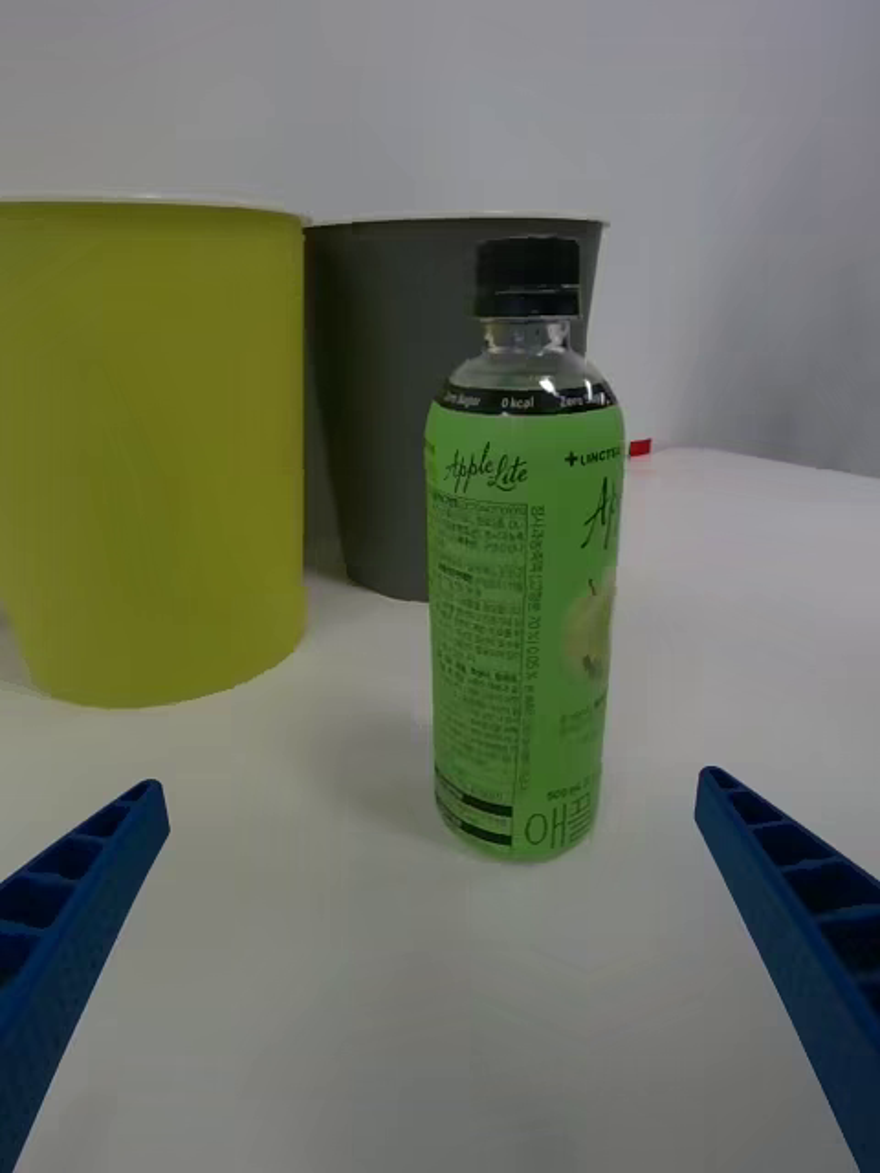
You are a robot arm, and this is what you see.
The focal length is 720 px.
Which object has the smaller footprint in reality, the black cap at (512, 275) or the bottle at (523, 466)?
[A] the black cap [B] the bottle
A
In the image, is the bottle at (523, 466) down or up with respect to the black cap at (512, 275)?
[A] up [B] down
B
